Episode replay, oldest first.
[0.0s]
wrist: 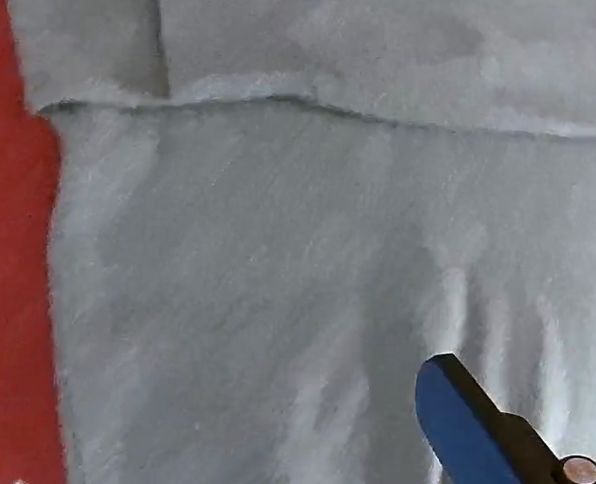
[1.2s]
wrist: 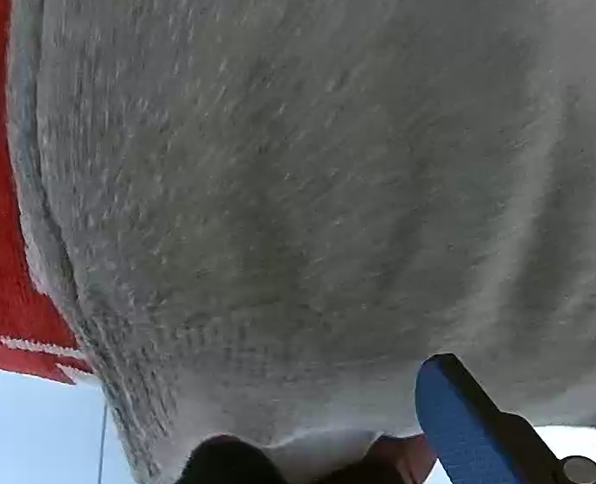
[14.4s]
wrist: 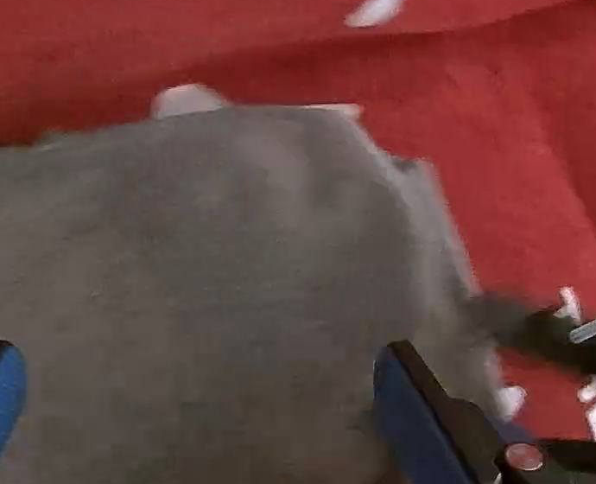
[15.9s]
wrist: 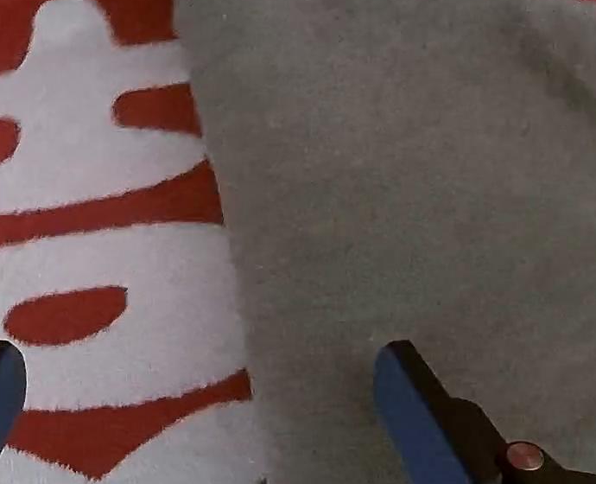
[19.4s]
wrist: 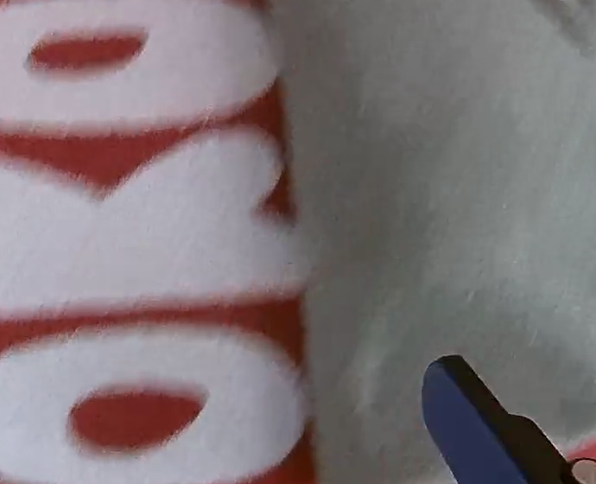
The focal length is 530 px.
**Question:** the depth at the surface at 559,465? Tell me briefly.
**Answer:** Roughly 0.076 metres from the viewpoint.

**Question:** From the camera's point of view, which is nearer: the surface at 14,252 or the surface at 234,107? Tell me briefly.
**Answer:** The surface at 14,252.

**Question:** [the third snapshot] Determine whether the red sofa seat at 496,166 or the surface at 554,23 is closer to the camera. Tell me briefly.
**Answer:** Should be the red sofa seat at 496,166.

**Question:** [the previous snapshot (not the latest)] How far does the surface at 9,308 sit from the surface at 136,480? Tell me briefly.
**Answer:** Looks like 0.087 metres.

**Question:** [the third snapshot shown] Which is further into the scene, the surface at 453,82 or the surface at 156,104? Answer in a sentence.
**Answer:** The surface at 453,82 is more distant.

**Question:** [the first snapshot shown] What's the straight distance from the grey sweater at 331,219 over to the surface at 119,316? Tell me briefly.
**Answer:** Roughly 0.116 metres in a straight line.

